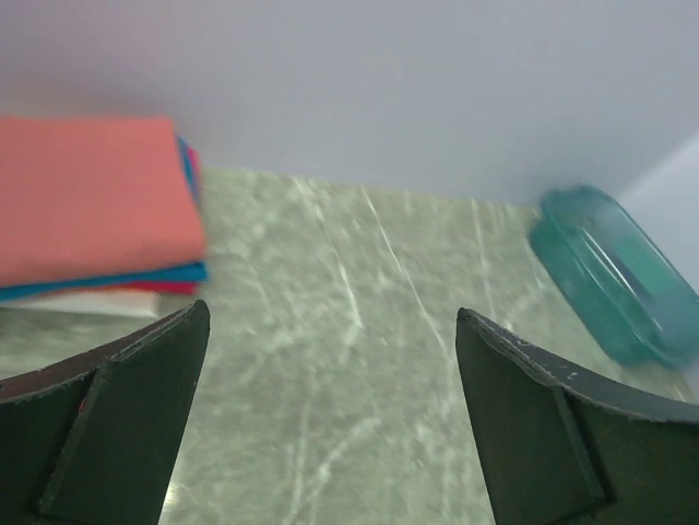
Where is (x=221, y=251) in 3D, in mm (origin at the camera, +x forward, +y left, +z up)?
(565, 168, 19)

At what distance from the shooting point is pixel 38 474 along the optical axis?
0.069m

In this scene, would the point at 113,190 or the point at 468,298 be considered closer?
the point at 113,190

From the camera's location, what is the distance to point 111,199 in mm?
425

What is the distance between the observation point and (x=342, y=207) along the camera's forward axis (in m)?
0.693

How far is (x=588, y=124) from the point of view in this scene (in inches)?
28.51

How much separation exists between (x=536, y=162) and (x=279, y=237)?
50.1cm

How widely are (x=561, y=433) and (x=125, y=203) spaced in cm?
44.6

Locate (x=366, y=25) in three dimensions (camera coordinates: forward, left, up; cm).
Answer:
(51.8, -2.3, 29.2)

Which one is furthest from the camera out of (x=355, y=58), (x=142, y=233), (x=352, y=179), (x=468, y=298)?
(x=352, y=179)

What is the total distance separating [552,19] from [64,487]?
67.8 centimetres

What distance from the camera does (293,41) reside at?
1.698 ft

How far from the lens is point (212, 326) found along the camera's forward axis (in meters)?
0.504

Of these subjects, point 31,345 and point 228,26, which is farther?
point 228,26

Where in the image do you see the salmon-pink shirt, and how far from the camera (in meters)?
[89,197], 0.421 meters

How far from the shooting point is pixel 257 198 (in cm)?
63.8

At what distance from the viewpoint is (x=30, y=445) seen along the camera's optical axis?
0.067 meters

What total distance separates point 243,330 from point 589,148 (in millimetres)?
690
